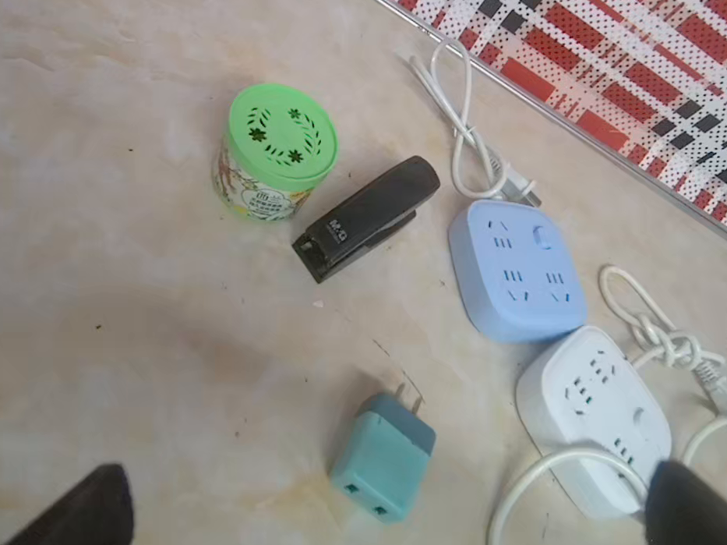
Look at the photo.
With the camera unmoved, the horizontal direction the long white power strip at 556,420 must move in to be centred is left.
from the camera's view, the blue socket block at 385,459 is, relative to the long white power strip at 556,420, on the left.
